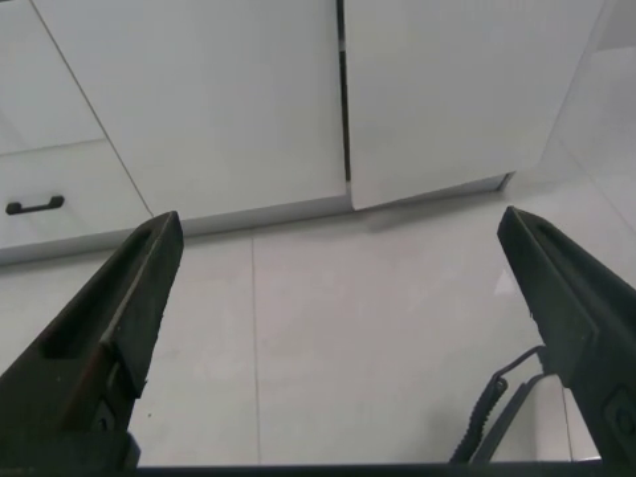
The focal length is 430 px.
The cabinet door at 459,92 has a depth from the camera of 70.7 centimetres.
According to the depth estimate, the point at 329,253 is 89.6 centimetres from the camera.
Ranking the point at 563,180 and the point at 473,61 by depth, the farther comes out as the point at 563,180.
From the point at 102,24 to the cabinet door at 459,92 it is 53.0 centimetres.
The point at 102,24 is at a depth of 55.7 centimetres.
